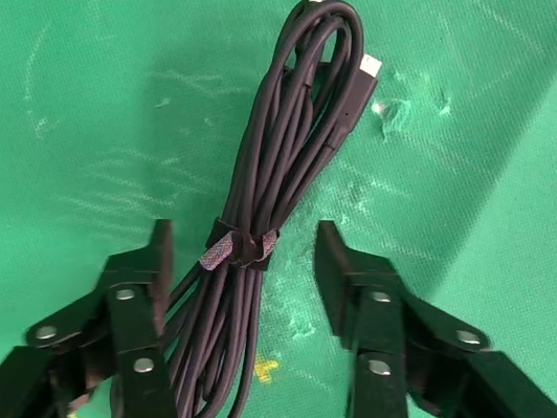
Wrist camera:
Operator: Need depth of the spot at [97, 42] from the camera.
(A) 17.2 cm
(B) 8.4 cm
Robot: (A) 17.2 cm
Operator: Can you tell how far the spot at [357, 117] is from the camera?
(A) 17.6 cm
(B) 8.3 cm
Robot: (A) 17.6 cm
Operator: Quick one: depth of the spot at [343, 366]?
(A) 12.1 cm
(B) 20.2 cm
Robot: (B) 20.2 cm
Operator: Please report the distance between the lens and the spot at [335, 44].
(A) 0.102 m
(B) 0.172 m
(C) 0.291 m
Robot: (B) 0.172 m
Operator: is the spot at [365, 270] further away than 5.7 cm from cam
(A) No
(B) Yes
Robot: (B) Yes
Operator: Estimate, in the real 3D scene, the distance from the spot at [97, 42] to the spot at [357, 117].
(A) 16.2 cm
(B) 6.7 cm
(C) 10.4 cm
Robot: (C) 10.4 cm
